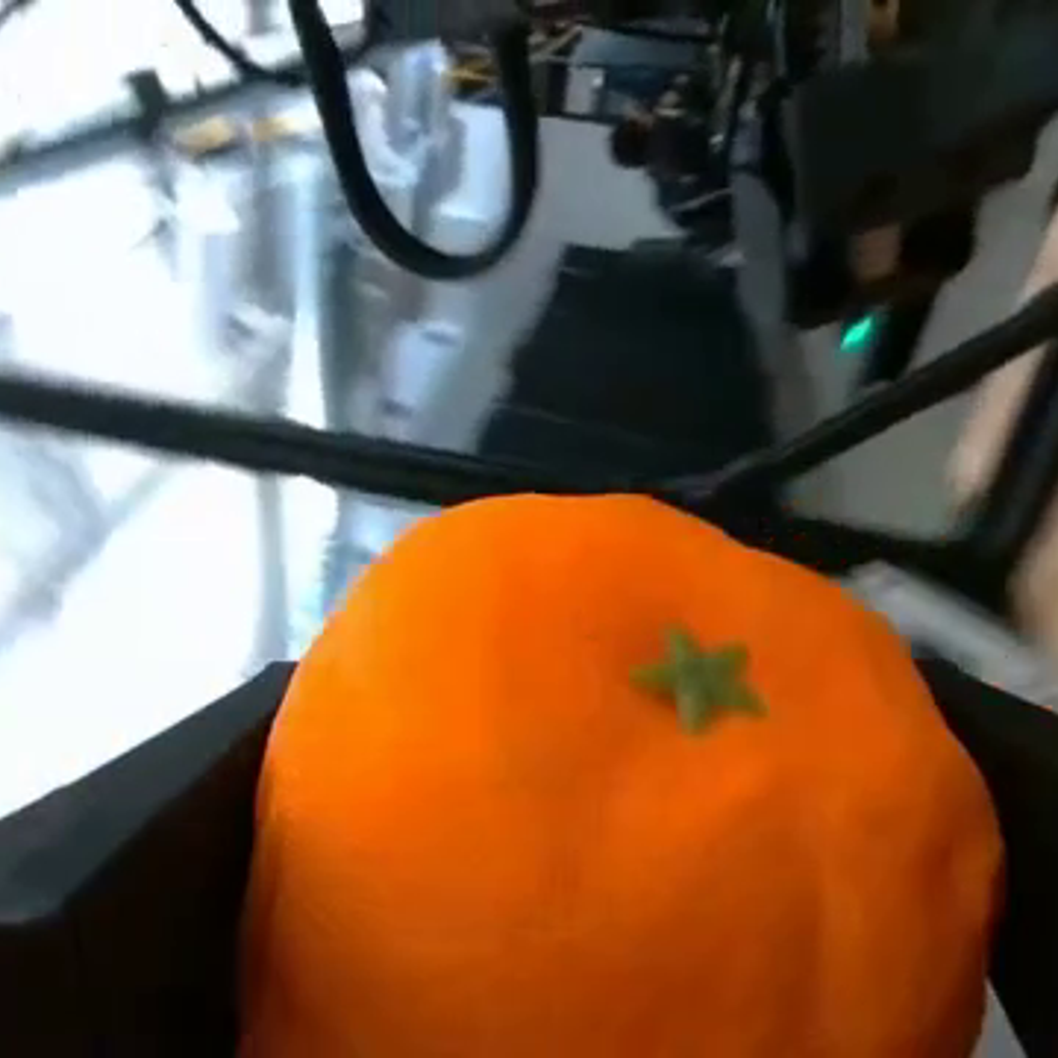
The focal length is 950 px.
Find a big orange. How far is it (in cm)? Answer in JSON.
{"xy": [624, 794], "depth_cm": 7.1}
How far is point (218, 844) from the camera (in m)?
0.078
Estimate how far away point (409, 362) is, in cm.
519.6
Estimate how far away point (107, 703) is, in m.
3.265
